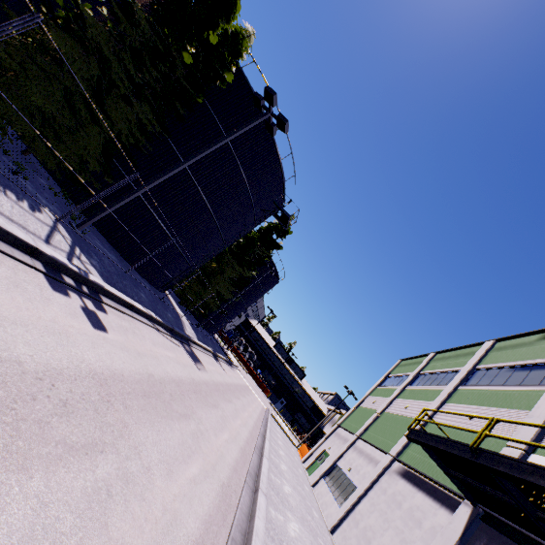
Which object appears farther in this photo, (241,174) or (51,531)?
(241,174)

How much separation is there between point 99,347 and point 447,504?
44.2ft

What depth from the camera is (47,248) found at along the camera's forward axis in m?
7.35

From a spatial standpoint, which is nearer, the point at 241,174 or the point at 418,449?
the point at 418,449

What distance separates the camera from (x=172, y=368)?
38.1 feet

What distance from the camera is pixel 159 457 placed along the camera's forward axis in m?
6.03

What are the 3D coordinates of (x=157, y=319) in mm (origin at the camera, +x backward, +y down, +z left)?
(-14069, 2023, 5066)

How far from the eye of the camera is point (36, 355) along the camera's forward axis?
476 cm

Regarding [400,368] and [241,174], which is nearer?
[241,174]

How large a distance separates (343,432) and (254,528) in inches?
1012

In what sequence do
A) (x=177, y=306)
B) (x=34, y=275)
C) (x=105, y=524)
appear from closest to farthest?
(x=105, y=524) < (x=34, y=275) < (x=177, y=306)

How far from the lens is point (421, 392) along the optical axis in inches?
907

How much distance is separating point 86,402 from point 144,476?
1465 millimetres

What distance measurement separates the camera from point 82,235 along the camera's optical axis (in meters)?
12.5

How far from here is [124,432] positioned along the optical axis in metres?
5.52

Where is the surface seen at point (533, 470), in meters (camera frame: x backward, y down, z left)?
(-5.88, 3.73, -4.95)

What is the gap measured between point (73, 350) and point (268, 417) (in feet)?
97.0

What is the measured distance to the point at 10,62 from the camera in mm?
8869

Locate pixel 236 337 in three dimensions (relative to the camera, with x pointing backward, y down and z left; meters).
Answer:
(-73.54, 14.95, 8.36)

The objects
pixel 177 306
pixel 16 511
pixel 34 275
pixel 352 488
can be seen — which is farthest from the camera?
pixel 177 306

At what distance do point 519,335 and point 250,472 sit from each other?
16997 mm

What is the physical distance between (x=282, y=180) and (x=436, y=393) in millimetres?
18371

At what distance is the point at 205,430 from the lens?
991 cm
